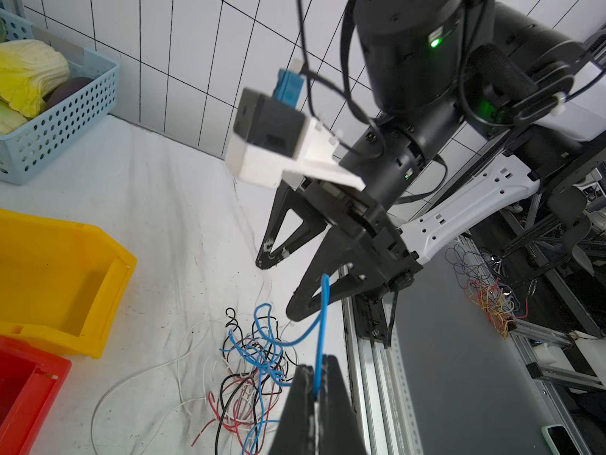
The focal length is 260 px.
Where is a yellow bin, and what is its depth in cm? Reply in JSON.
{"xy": [25, 277], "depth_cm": 29.8}
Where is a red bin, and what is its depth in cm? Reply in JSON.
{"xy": [15, 378], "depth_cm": 24.4}
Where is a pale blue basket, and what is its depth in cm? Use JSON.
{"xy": [10, 157], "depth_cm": 32.1}
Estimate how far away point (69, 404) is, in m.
0.256
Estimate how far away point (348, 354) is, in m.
0.446
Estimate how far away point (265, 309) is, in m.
0.412
